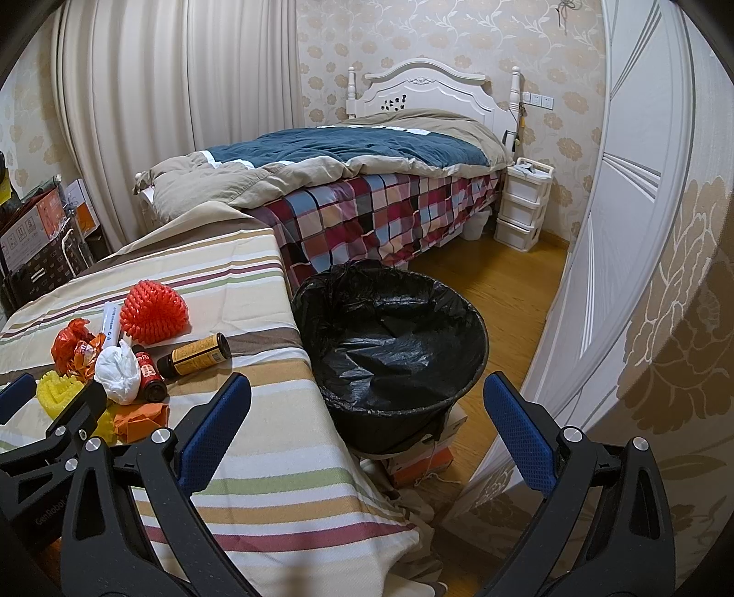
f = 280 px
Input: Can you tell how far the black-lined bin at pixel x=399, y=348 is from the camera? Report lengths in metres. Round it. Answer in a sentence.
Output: Measured from the camera, the black-lined bin at pixel x=399, y=348 is 0.43 metres away.
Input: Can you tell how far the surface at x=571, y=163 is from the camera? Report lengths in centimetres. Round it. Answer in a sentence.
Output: The distance between the lens and the surface at x=571, y=163 is 139 centimetres.
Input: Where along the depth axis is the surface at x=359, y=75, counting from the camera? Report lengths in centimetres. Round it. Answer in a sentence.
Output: In camera coordinates, the surface at x=359, y=75 has a depth of 205 centimetres.
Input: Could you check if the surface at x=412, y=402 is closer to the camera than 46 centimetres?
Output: Yes
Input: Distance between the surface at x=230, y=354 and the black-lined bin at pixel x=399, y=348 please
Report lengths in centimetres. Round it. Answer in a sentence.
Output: Taking depth into account, the surface at x=230, y=354 and the black-lined bin at pixel x=399, y=348 are 27 centimetres apart.
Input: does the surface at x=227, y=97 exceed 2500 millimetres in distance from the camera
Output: No
